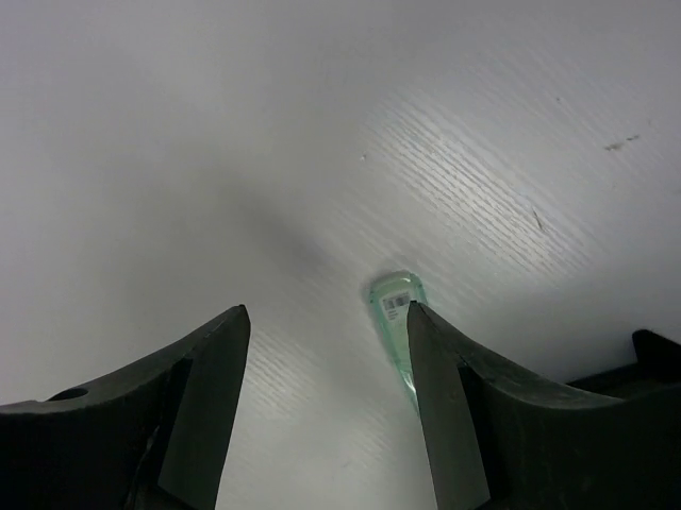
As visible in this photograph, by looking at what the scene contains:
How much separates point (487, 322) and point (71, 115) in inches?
9.05

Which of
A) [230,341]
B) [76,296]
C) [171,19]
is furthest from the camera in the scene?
[76,296]

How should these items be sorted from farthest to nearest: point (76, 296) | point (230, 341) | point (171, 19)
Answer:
point (76, 296), point (171, 19), point (230, 341)

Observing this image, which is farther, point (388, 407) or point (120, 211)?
point (388, 407)

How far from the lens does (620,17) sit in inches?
7.67

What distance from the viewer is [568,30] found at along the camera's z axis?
19.5 centimetres

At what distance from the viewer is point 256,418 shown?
0.229m

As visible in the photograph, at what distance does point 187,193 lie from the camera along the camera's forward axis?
205 millimetres

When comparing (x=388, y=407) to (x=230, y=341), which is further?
(x=388, y=407)

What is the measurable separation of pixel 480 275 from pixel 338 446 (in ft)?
0.401

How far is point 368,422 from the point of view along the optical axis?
0.232 m

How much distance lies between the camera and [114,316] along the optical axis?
0.216m

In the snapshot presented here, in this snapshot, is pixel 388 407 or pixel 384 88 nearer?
pixel 384 88

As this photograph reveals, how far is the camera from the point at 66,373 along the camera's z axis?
0.726 ft

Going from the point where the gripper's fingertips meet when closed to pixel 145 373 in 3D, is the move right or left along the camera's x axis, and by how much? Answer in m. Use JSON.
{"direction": "left", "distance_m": 0.035}

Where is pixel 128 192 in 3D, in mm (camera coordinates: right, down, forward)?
(-105, -32, 204)

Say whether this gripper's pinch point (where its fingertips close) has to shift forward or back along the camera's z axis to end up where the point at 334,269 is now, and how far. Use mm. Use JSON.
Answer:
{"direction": "forward", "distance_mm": 65}

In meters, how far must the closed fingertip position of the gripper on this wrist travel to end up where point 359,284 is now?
0.069

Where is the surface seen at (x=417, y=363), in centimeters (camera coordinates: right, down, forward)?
(2.3, 3.3, 13.0)

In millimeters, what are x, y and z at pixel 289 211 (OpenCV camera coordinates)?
(-26, -23, 208)

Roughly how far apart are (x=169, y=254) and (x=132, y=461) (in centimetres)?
15.7

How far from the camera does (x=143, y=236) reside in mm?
208

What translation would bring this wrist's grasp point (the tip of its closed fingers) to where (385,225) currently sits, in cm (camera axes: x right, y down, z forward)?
(2.7, -3.5, 6.2)

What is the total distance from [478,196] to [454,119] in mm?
39

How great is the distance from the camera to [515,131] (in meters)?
0.203

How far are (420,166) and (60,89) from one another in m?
0.174

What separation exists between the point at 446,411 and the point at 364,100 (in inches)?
5.96
